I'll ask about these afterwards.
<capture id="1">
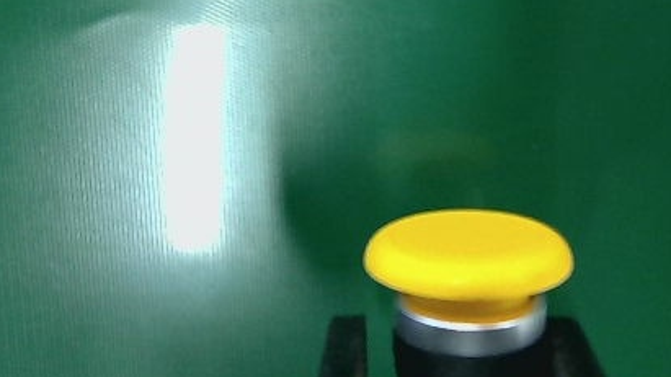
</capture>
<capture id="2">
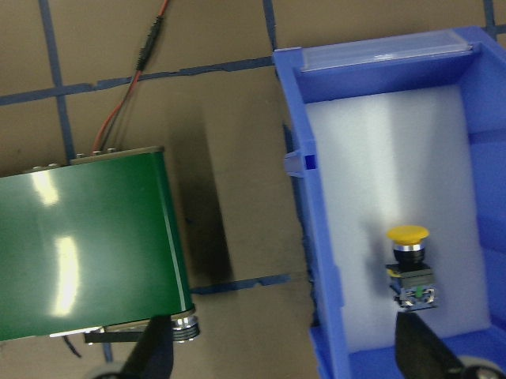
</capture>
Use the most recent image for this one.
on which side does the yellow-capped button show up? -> right
